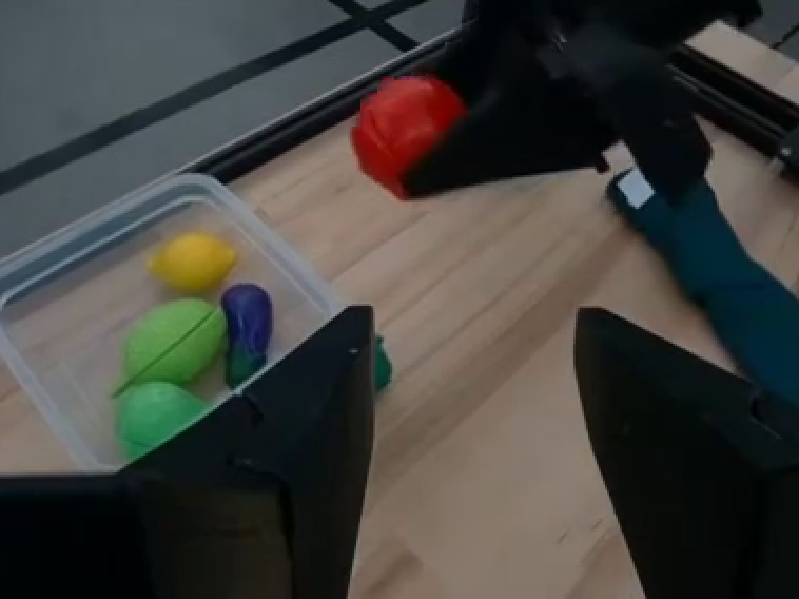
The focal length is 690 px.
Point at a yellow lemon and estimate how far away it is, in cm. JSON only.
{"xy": [192, 260], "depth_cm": 47.3}
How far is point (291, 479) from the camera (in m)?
0.060
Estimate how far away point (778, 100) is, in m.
0.711
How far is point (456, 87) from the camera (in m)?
0.311
